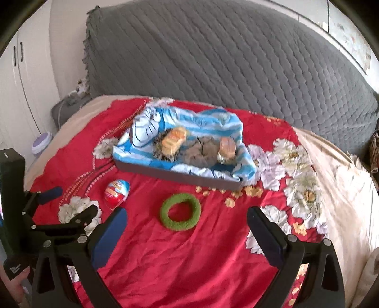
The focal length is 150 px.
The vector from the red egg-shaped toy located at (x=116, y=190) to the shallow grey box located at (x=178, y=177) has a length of 13cm.
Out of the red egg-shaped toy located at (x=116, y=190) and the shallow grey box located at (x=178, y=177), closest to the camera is the red egg-shaped toy.
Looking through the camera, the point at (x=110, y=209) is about 27cm away.
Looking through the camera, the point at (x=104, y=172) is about 33cm away.
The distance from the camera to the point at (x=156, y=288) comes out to 17cm.
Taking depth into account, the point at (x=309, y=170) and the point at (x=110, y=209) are 53cm apart.
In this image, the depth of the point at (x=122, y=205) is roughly 28cm.
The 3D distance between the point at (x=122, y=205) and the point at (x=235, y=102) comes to 60cm.
